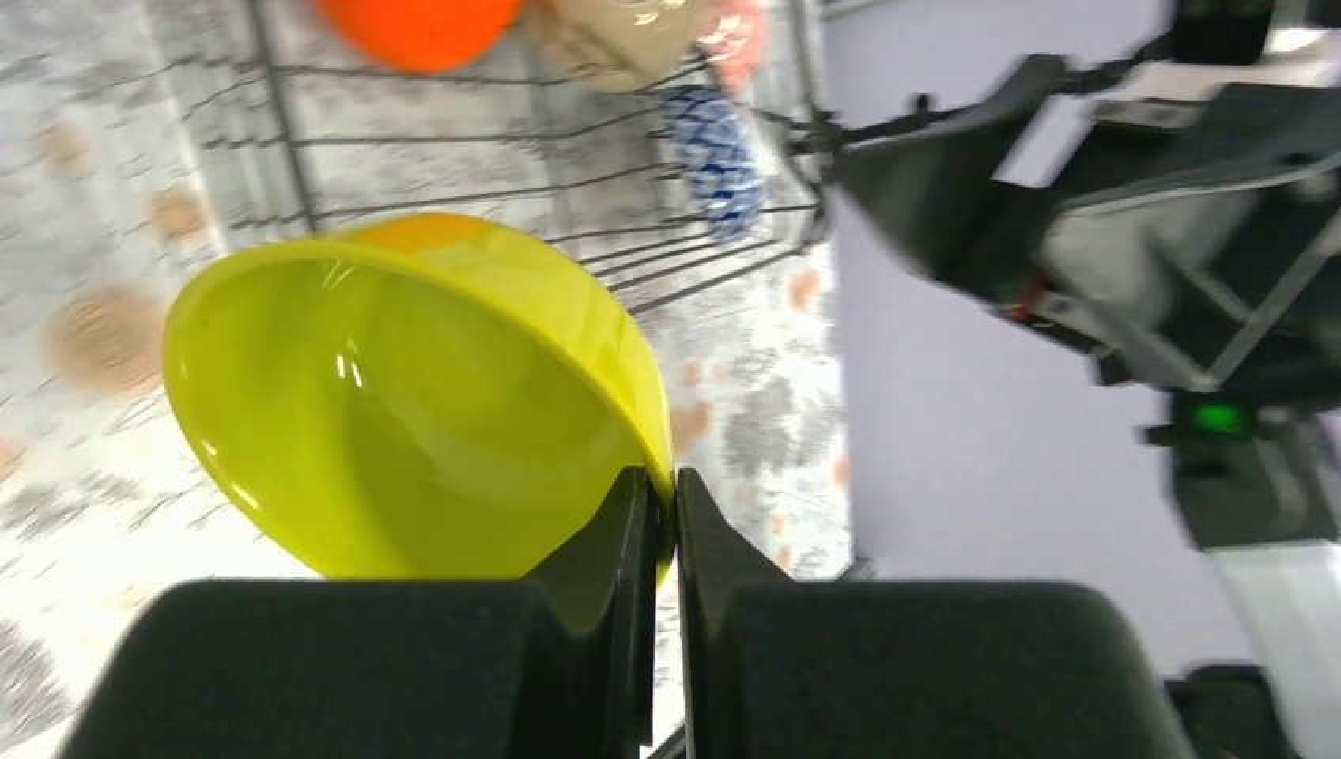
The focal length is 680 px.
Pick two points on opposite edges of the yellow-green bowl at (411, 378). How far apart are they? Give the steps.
Real span ~ 9.9 cm
Opposite edges: (194, 450), (653, 358)
Span in the image = sqrt((653 - 194)**2 + (450 - 358)**2) = 468 px
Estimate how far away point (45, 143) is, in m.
0.232
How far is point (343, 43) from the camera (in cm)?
31.9
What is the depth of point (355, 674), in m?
0.032
